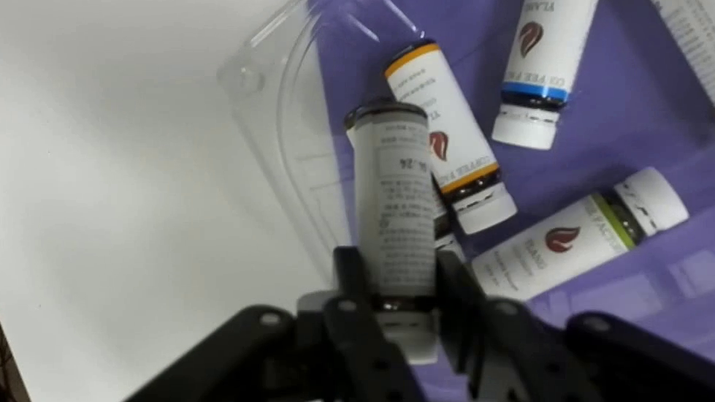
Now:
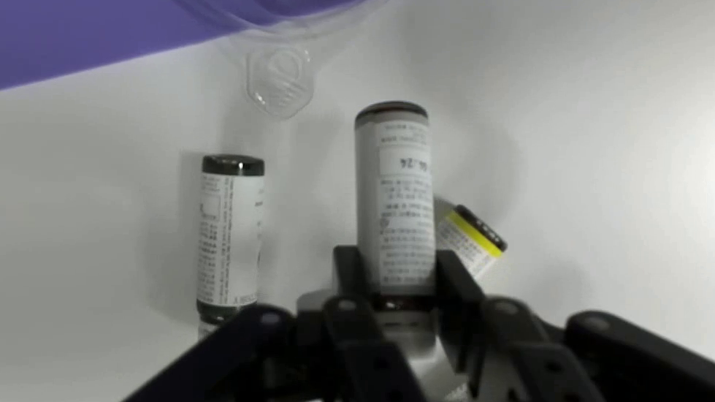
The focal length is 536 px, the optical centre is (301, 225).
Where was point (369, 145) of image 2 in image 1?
moved
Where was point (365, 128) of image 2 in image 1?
moved
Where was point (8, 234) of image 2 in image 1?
out of view
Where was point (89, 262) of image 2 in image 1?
out of view
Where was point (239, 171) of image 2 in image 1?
out of view
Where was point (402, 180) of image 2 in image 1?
moved
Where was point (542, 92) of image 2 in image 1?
out of view
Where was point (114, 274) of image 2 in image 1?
out of view
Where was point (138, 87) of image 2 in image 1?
out of view
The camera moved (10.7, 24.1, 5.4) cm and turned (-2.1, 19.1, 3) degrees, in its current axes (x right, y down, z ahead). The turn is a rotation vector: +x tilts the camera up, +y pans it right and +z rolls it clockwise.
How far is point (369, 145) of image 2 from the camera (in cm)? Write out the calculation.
Match in image 1: it moved, so can't triangulate
Estimated depth ≈ 16.2 cm
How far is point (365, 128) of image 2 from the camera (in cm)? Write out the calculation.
Match in image 1: it moved, so can't triangulate
Estimated depth ≈ 16.3 cm
